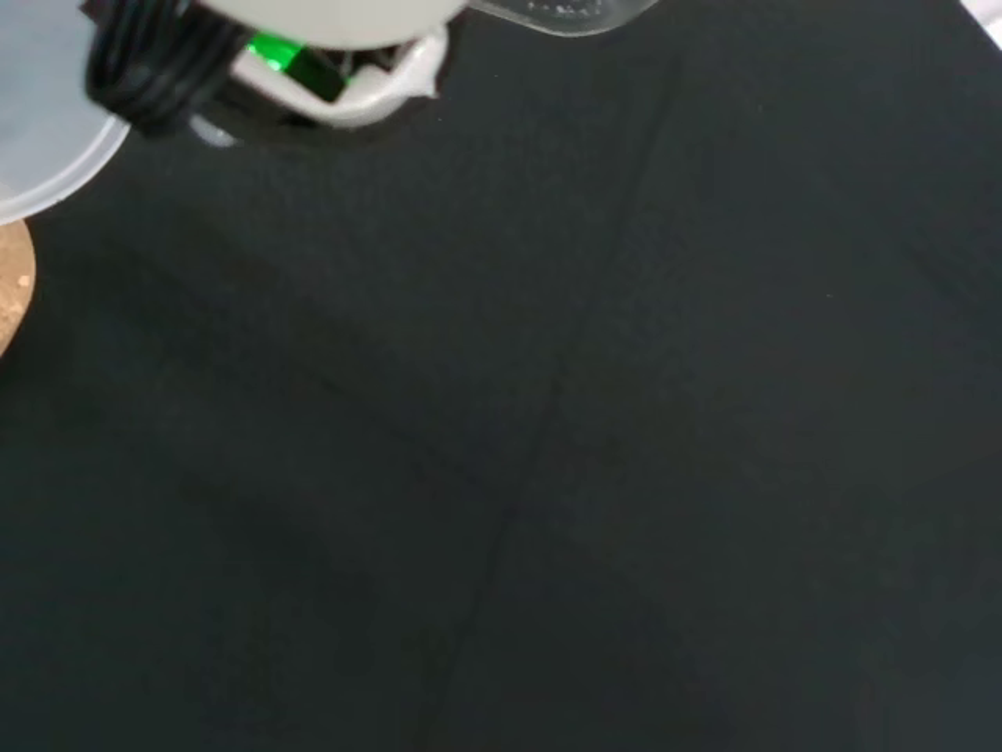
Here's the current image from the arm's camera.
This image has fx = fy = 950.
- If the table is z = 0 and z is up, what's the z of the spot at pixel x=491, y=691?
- About 0.0 centimeters
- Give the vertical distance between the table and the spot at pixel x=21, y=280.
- About 1.8 centimeters
